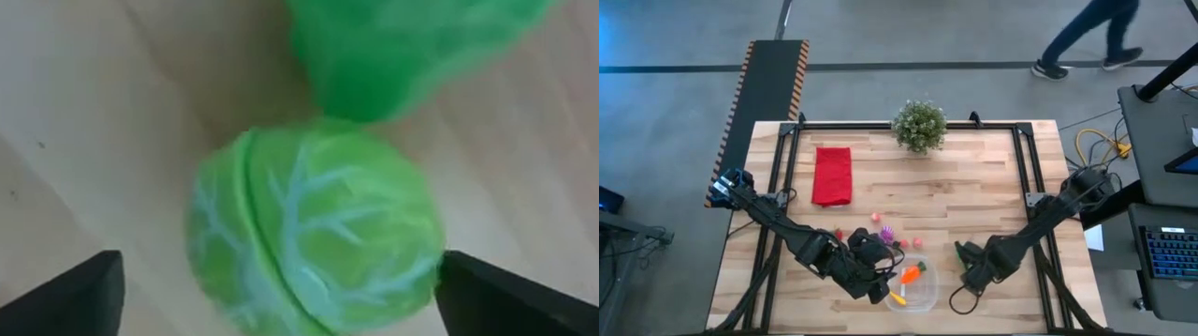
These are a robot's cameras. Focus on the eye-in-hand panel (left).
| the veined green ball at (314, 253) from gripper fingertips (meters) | 0.023 |
